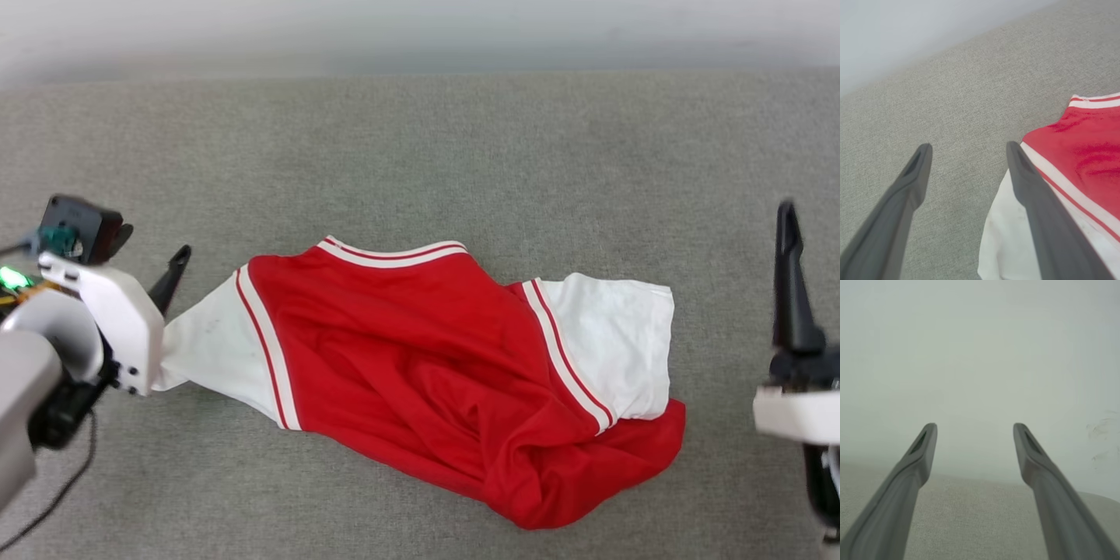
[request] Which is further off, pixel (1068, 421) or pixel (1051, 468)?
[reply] pixel (1068, 421)
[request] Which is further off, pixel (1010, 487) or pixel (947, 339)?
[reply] pixel (947, 339)
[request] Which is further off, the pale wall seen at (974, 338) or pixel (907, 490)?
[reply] pale wall seen at (974, 338)
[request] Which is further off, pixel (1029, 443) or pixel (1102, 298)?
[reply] pixel (1102, 298)
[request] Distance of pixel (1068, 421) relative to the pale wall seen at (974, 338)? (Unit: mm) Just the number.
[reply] 366
